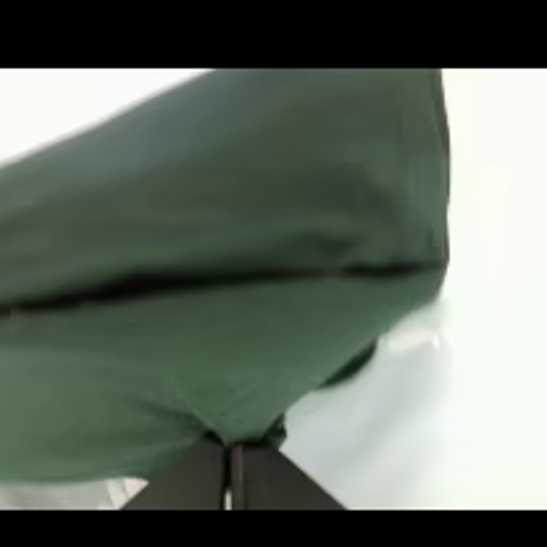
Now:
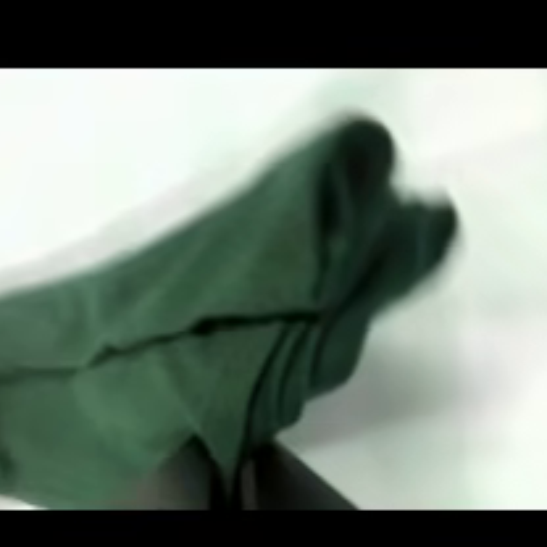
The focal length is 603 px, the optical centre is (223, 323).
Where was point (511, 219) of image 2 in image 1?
out of view
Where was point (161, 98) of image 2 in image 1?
out of view
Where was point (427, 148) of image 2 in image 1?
out of view
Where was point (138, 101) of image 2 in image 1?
out of view
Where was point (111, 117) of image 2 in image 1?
out of view
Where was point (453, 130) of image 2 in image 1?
out of view
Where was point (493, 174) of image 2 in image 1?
out of view
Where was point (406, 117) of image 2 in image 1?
out of view
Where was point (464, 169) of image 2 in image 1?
out of view
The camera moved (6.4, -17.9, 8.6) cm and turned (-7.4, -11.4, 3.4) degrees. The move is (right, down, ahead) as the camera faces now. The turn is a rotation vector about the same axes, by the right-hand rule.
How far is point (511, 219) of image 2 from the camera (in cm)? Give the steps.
Match in image 1: out of view, so can't triangulate
Estimated depth ≈ 17.7 cm
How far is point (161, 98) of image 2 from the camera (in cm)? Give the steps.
Match in image 1: out of view, so can't triangulate
Estimated depth ≈ 26.7 cm
